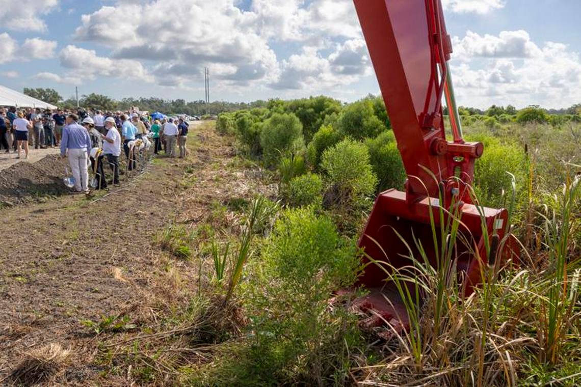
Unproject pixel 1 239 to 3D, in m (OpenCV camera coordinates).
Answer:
(-4.25, 0.67, 6.58)

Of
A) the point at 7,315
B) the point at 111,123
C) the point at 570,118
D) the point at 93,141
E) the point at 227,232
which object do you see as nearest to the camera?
the point at 7,315

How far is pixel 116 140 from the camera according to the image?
36.4 ft

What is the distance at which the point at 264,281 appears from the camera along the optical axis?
10.5ft

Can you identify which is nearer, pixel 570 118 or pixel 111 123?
pixel 111 123

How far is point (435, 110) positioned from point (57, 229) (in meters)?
6.14

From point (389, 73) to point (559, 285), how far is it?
6.46 ft

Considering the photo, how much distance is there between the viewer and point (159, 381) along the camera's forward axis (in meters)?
3.34

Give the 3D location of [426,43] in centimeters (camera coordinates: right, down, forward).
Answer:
(111, -122, 362)

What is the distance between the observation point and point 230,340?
12.6ft

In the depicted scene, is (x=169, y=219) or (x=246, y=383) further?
(x=169, y=219)

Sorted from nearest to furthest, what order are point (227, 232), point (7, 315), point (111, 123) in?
point (7, 315) → point (227, 232) → point (111, 123)

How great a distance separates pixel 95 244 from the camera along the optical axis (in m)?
6.45

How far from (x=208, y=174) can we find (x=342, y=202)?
7.34m

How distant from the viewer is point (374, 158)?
29.8 feet

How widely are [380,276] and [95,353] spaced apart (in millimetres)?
2612

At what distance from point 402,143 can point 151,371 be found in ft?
8.95

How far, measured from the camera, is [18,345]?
12.2ft

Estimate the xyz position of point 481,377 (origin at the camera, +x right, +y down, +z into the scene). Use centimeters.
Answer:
(94, 90, 219)

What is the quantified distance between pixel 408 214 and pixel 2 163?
13.9 m

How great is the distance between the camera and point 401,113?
3.64 metres

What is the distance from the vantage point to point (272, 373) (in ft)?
10.2

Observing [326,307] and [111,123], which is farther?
[111,123]
